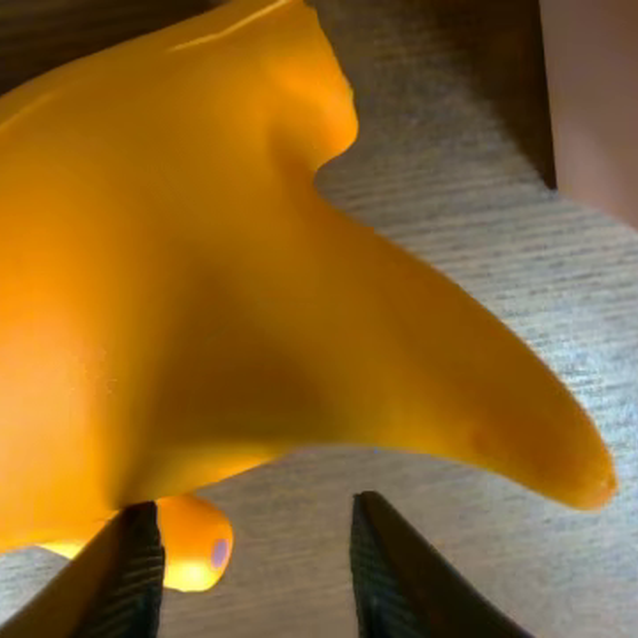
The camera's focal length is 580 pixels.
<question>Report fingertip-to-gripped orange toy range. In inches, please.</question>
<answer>The gripped orange toy is 1.9in away.</answer>
